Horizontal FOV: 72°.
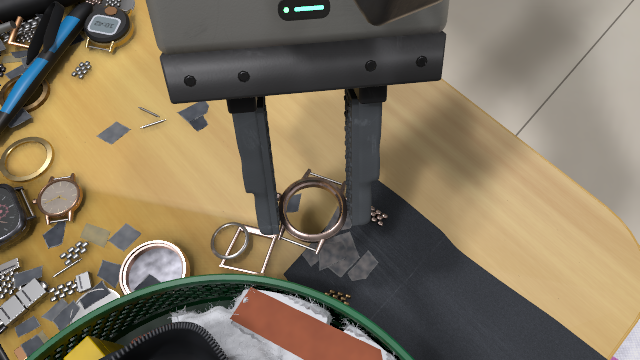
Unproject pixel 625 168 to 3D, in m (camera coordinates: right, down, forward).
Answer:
(0.447, -0.017, 0.648)

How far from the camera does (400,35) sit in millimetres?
172

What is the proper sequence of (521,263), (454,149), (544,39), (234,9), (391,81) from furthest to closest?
(544,39), (454,149), (521,263), (391,81), (234,9)

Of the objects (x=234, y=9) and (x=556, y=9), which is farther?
(x=556, y=9)

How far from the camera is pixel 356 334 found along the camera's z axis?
0.23m

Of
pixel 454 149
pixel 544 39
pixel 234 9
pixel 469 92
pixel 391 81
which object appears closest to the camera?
pixel 234 9

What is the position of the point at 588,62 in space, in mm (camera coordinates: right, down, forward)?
(445, -195, 734)

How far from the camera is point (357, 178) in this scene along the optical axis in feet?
0.73

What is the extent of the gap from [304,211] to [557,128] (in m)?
0.53

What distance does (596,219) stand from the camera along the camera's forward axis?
31.1 cm

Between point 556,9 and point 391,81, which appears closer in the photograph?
point 391,81

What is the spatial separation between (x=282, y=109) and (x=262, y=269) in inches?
5.04

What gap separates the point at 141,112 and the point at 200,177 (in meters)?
0.08

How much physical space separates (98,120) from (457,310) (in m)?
0.29

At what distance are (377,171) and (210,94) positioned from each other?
90 millimetres

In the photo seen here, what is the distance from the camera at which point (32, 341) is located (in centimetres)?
26.8

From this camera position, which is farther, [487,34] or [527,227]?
[487,34]

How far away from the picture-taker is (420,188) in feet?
1.05

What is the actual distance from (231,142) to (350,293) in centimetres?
14.2

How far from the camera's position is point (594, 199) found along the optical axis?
1.043 ft

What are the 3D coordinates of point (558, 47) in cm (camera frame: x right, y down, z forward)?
(40.2, -22.3, 74.7)

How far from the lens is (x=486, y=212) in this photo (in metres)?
0.31

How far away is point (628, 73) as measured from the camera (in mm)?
725
